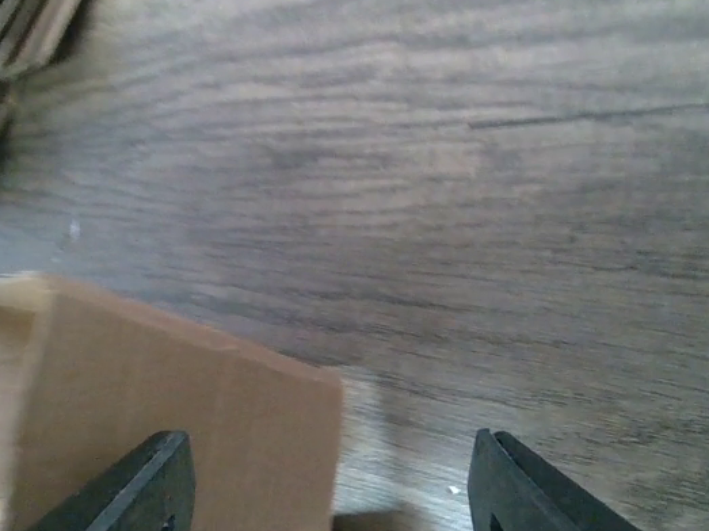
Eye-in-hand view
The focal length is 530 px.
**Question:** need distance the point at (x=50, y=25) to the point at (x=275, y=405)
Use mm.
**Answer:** 242 mm

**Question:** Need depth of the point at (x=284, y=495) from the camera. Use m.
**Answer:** 0.125 m

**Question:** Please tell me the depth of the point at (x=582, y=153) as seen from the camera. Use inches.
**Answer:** 5.5 in

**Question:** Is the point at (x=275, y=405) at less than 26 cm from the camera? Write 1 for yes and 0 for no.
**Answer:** 1

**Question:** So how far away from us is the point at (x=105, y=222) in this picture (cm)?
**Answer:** 23.2 cm

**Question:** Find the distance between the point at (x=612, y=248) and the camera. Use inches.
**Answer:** 5.2 in

